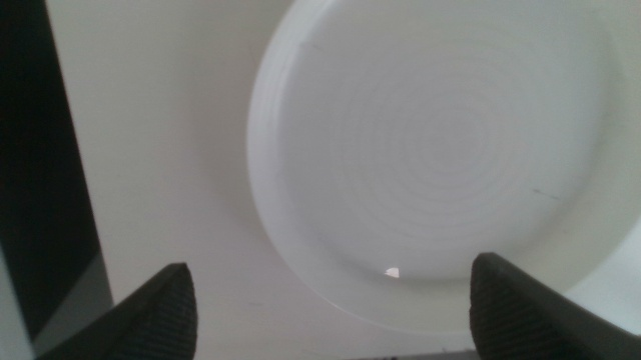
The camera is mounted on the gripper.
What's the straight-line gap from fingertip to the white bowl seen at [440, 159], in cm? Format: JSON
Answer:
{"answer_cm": 11.5}
